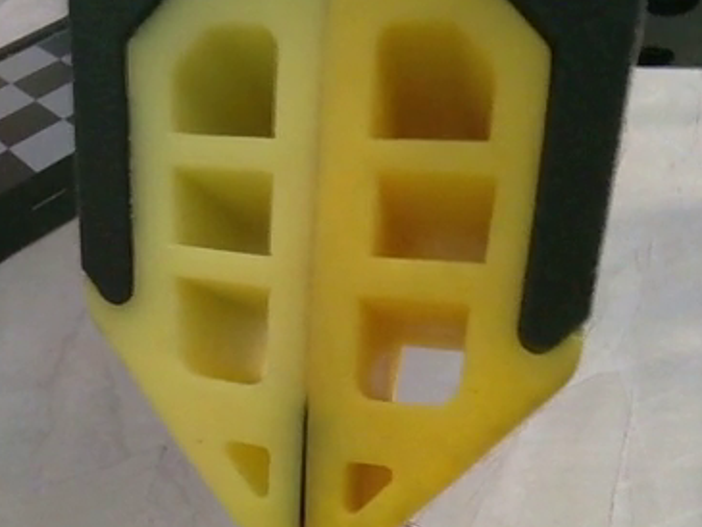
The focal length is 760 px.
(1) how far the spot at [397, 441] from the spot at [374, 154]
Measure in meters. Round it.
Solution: 0.03m
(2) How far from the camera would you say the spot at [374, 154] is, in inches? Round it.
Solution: 3in
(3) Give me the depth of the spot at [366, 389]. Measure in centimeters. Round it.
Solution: 8cm
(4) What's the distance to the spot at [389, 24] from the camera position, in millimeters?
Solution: 69mm
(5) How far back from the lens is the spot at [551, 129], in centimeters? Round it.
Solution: 7cm
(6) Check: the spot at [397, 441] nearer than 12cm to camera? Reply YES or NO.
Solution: YES
